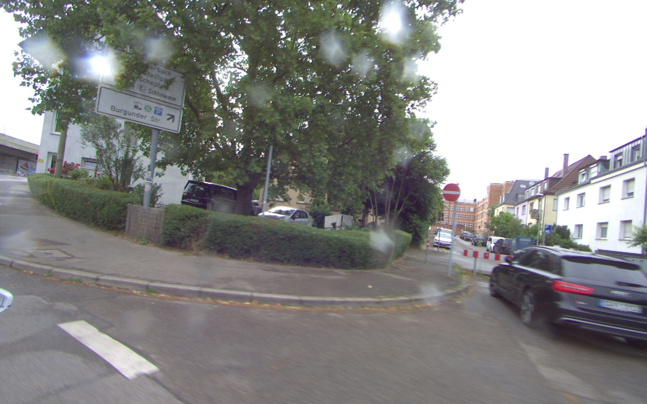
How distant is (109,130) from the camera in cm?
1446

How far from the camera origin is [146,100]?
901cm

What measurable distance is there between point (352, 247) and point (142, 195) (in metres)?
8.23

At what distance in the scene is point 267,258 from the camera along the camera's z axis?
827cm

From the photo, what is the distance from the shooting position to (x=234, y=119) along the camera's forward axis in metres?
8.84

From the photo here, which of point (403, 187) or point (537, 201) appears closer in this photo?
point (403, 187)

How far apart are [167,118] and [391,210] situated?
64.9 ft

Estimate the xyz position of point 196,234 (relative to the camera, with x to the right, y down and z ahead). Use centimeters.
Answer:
(-322, 57, 834)

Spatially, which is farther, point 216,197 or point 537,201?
point 537,201

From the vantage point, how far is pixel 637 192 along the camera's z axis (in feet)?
78.2

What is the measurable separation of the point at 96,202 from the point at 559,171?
64.6 meters

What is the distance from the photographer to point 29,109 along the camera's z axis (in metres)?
9.67

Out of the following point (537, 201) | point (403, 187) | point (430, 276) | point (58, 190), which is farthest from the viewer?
point (537, 201)

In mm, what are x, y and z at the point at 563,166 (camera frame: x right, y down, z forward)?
(33885, -6087, 47298)

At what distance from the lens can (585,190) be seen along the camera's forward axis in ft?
106

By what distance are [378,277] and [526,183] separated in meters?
74.6

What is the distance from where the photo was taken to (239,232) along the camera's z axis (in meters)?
7.99

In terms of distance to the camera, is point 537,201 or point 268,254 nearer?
point 268,254

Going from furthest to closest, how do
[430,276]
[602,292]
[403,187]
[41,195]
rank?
[403,187] → [41,195] → [430,276] → [602,292]

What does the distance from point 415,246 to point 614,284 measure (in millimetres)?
20430

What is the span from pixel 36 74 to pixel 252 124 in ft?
22.4

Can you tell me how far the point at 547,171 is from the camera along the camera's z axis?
2164 inches

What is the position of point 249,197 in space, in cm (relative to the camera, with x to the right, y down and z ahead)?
(-333, -58, 1461)
